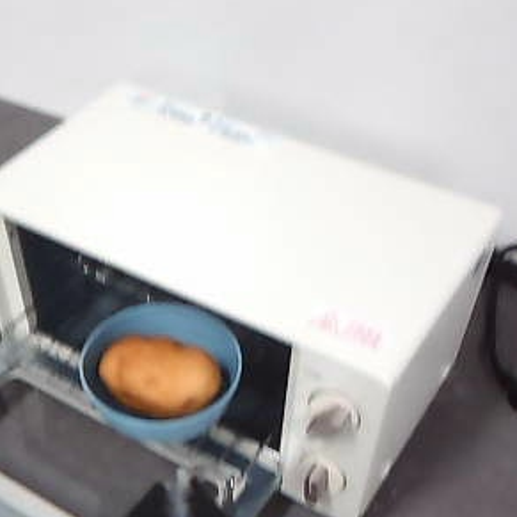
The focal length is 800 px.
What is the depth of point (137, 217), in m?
0.595
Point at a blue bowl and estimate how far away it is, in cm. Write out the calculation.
Pixel: (190, 326)
Edge pixels: (80, 372), (240, 372)
Apparent size = 240 - 80 = 160 px
Actual size ~ 11.8 cm
Distance from the camera = focal length * actual size / apparent size = 800 * 11.8 / 160 = 59.0 cm
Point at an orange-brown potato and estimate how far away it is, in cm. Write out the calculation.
Pixel: (159, 375)
Edge pixels: (101, 358), (216, 396)
Apparent size = sqrt((216 - 101)**2 + (396 - 358)**2) = 121 px
Actual size ~ 9.2 cm
Distance from the camera = focal length * actual size / apparent size = 800 * 9.2 / 121 = 60.8 cm
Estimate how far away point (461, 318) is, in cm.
63.3
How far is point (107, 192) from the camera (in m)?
0.616
